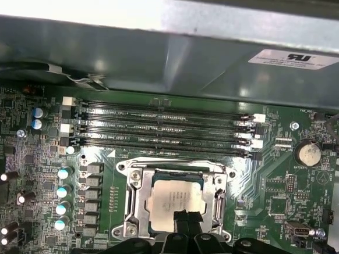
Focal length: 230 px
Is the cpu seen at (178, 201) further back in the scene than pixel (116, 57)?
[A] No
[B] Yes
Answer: B
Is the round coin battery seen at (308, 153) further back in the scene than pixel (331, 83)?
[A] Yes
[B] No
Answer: A
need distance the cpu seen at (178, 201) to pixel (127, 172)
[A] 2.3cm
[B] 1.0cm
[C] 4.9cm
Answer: C
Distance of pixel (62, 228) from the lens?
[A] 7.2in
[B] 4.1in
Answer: A
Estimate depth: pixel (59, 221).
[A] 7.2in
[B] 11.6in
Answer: A
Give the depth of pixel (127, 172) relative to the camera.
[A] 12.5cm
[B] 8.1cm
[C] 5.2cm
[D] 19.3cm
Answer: D
